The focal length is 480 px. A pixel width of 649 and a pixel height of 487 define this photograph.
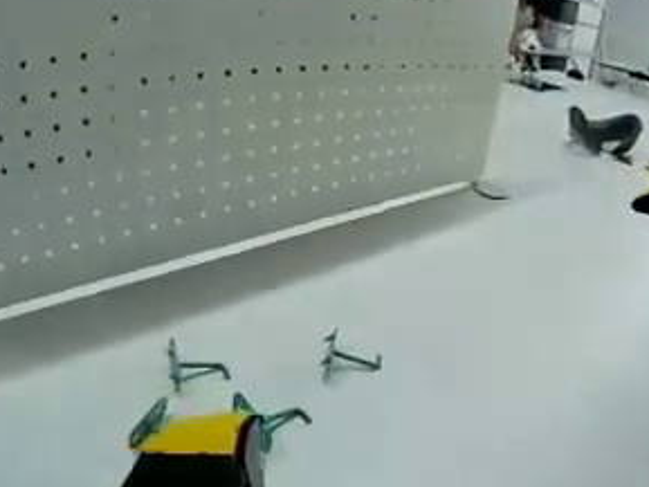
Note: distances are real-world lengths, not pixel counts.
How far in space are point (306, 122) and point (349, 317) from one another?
0.193m

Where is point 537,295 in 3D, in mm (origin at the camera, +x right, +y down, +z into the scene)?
(206, 54, 431)

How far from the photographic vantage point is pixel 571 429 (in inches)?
11.29

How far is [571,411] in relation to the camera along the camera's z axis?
0.300 m

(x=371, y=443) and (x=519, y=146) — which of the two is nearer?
(x=371, y=443)

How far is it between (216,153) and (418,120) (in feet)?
0.829

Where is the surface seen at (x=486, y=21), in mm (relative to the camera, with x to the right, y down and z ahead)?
(192, -280, 524)

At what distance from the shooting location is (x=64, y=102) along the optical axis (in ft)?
1.054

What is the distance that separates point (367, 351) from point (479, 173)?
40.2 centimetres

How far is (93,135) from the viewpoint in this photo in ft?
1.144

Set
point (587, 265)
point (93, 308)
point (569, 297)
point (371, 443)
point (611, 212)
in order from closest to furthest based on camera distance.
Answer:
1. point (371, 443)
2. point (93, 308)
3. point (569, 297)
4. point (587, 265)
5. point (611, 212)

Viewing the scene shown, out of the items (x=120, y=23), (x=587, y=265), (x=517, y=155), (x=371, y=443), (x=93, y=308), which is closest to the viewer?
(x=371, y=443)

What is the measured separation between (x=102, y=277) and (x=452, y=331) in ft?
1.045

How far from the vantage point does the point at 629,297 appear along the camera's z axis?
0.421m

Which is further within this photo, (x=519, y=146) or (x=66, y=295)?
(x=519, y=146)

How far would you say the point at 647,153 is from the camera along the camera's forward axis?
2.923ft

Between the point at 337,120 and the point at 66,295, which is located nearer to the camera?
the point at 66,295

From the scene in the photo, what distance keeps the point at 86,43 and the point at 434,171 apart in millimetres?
450

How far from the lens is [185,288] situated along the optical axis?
42.5 cm

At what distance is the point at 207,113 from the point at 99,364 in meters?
0.225

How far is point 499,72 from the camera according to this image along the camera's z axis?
58.7 cm

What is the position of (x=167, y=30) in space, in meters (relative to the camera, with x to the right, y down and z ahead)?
(-0.136, -0.161, 0.341)

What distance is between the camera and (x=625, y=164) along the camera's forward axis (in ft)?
2.642
